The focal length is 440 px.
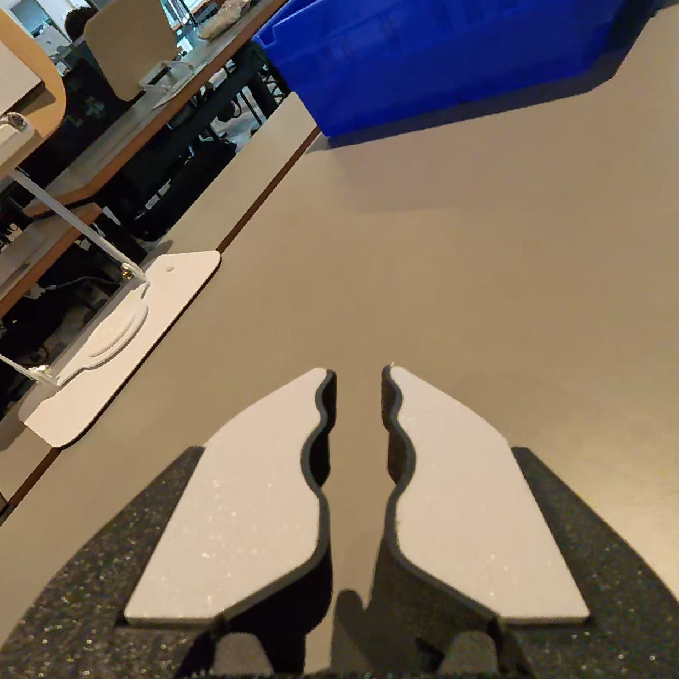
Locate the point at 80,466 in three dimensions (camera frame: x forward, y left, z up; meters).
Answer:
(0.330, 0.192, -0.097)

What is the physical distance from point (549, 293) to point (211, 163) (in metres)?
2.257

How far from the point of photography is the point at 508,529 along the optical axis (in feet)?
0.237

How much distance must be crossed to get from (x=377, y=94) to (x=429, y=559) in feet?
1.435

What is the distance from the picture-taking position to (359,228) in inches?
13.64

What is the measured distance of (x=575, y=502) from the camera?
7.8cm

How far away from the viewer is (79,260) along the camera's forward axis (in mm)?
1593

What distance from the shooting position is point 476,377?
0.197 m

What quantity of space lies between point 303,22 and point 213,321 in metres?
0.252

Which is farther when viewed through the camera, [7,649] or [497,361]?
[497,361]

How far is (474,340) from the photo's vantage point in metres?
0.212

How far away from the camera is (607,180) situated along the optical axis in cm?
23.9

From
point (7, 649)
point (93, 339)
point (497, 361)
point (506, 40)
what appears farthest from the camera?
point (93, 339)

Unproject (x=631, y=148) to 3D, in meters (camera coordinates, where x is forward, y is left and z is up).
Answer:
(0.246, -0.155, 0.097)

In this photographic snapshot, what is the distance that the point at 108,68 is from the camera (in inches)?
67.77

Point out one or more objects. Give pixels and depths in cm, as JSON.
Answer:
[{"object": "white stand", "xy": [117, 341], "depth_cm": 42.8}, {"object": "beige table", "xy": [576, 312], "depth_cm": 19.2}]

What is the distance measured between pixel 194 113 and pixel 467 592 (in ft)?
6.703
